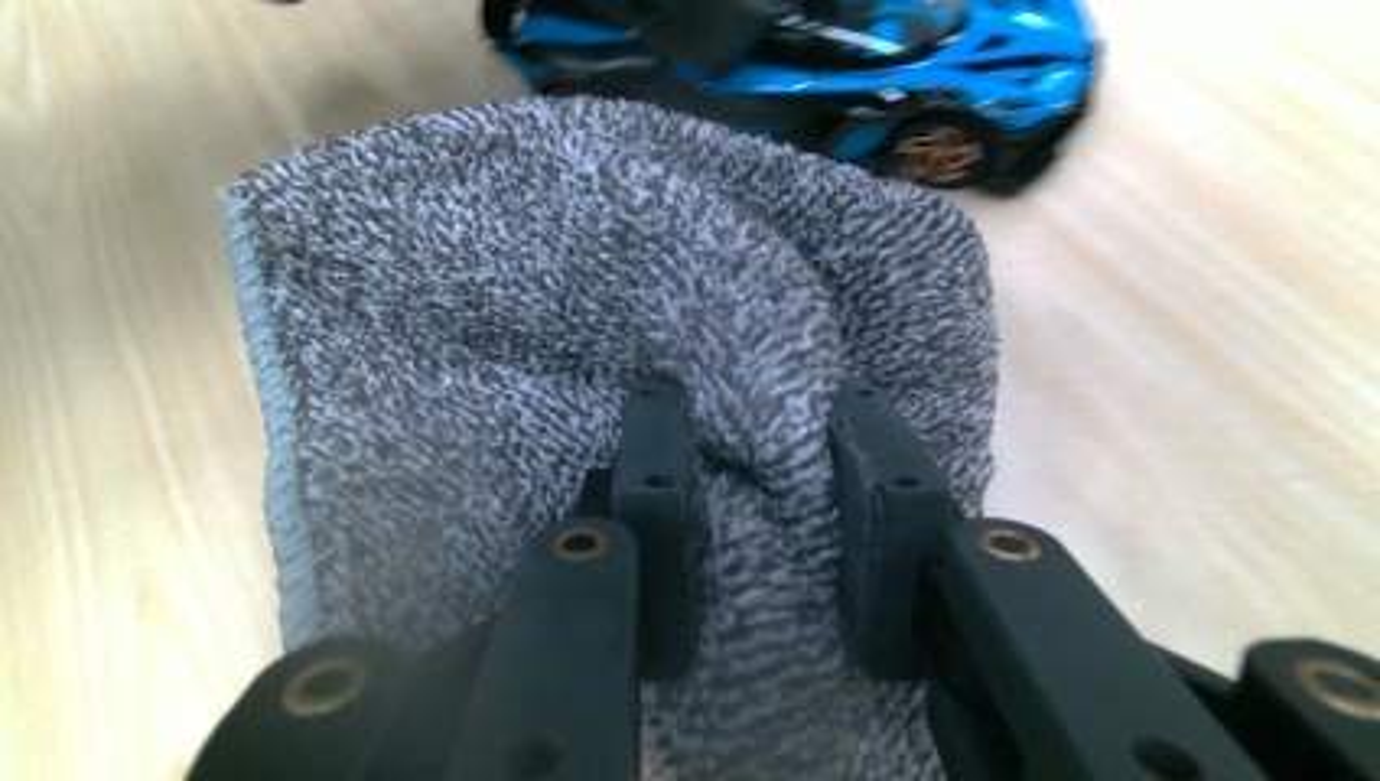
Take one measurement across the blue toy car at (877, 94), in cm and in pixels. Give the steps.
True size ≈ 13.0 cm
Endpoints: (545, 94), (1088, 94)
Size in pixels = 1088 - 545 = 543 px
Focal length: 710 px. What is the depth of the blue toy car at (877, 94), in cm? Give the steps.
Distance = focal length * true size / size in pixels = 710 * 13.0 / 543 = 17.0 cm
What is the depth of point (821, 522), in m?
0.07
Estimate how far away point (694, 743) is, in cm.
7.4
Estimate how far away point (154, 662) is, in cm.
15.5
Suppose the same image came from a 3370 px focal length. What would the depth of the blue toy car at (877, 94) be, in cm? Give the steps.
Distance = focal length * true size / size in pixels = 3370 * 13.0 / 543 = 80.7 cm
